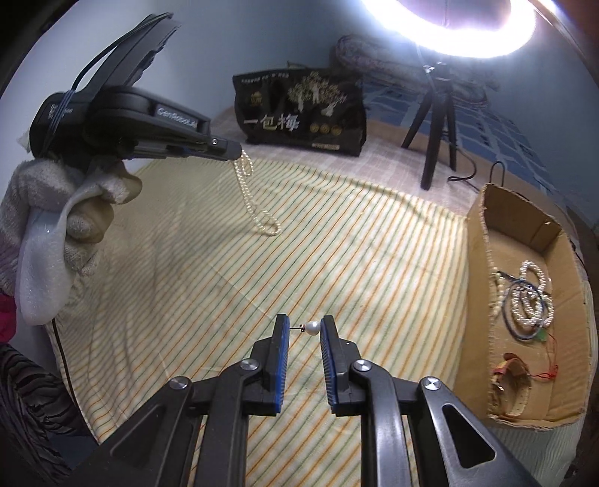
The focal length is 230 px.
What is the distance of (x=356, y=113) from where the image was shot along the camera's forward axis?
0.964ft

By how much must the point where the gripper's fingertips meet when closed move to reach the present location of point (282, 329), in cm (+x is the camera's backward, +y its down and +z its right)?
(3.0, -0.6, -1.0)

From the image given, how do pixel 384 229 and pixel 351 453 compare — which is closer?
pixel 351 453

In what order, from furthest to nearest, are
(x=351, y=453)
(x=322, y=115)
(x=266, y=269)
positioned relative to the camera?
(x=322, y=115) > (x=266, y=269) > (x=351, y=453)

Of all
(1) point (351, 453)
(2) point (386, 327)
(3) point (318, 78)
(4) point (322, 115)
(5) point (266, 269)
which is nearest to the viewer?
(1) point (351, 453)

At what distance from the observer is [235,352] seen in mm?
186

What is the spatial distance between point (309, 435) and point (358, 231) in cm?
21.0

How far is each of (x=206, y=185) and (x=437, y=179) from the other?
374 mm

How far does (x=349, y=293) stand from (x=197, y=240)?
0.191 m

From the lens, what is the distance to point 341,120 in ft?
1.022

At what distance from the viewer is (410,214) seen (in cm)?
26.2

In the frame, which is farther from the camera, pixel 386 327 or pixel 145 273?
pixel 145 273

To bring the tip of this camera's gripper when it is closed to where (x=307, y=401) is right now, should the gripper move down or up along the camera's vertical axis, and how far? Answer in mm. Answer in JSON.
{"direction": "down", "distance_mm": 76}

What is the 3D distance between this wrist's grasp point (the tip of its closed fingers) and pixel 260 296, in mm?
97

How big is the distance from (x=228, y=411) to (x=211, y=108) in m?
0.681

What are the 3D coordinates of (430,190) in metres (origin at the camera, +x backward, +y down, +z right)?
(-0.296, -0.106, 0.195)

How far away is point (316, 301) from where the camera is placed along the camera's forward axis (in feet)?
0.687

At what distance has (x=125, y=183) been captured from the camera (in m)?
0.110

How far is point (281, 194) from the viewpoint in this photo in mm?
301

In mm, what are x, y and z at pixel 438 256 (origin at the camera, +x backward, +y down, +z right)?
(-224, -4, 153)

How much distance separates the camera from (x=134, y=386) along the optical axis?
0.165 meters

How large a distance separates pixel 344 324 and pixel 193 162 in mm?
396

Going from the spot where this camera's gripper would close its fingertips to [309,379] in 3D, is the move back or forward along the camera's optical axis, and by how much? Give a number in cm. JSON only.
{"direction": "forward", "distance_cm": 4.1}

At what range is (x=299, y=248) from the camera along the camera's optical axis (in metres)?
0.246

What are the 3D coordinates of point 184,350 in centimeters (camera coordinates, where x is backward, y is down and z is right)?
(-19.0, 8.6, -11.2)

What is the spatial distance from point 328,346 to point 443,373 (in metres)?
0.145

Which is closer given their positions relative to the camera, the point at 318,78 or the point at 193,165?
the point at 318,78
